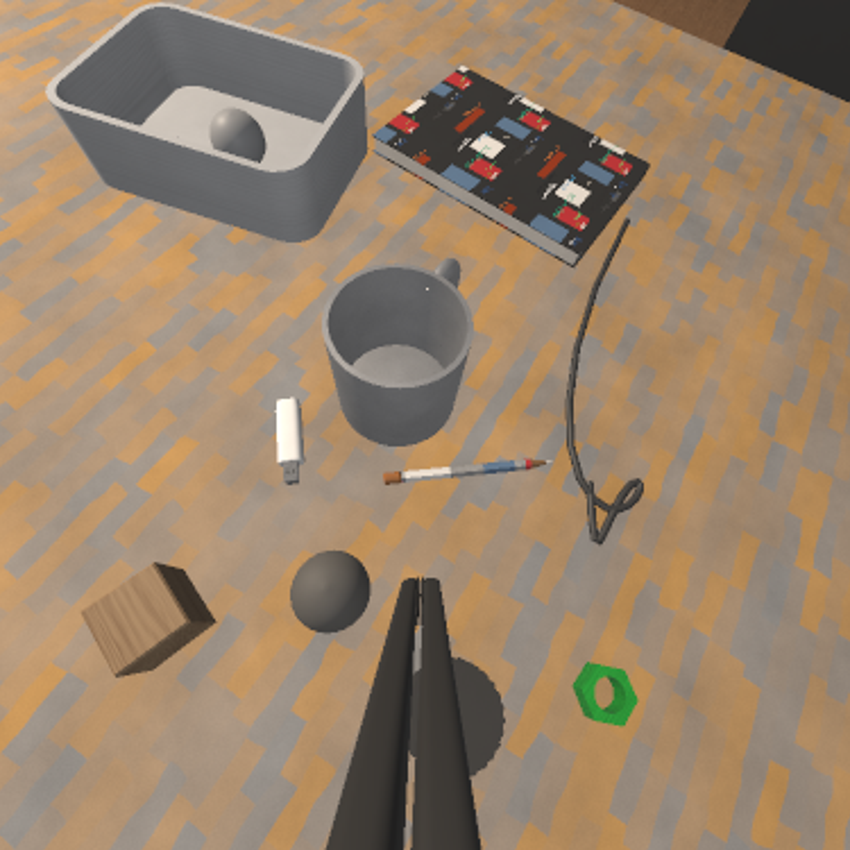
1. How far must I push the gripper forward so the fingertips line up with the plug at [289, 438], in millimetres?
100 millimetres
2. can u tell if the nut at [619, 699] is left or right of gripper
Right
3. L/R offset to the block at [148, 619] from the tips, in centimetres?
Left: 12.4 centimetres
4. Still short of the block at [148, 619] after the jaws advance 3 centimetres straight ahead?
No
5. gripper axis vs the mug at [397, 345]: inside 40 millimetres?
No
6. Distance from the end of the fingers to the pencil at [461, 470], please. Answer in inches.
4.1 inches
